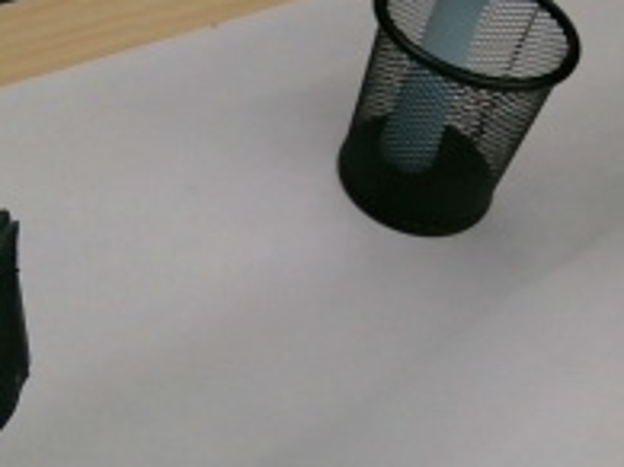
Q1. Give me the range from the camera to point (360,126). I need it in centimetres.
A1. 33.1 cm

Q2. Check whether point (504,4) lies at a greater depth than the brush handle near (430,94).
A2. yes

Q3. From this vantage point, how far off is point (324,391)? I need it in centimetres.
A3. 28.3 cm

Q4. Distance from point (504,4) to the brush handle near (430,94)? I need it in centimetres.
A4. 7.9 cm

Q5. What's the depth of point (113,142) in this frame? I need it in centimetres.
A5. 35.3 cm

